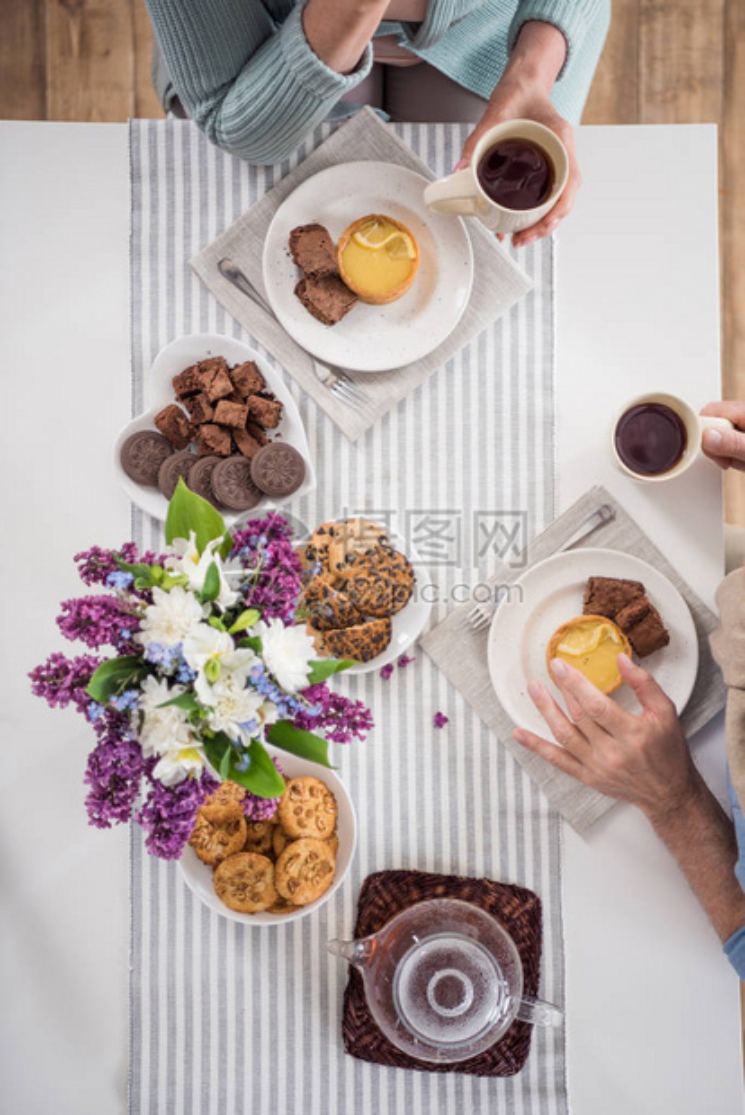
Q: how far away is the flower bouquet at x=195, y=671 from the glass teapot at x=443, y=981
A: About 0.41 m, straight-line.
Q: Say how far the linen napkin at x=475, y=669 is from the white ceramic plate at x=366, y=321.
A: It's about 0.35 m.
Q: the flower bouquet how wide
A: It's about 0.25 m across.
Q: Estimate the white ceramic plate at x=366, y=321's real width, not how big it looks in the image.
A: The white ceramic plate at x=366, y=321: about 0.20 m.
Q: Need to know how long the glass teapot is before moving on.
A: Around 0.21 m, longest side.
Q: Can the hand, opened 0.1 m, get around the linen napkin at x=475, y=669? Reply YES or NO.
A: NO
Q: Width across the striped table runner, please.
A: I'd say 0.37 m.
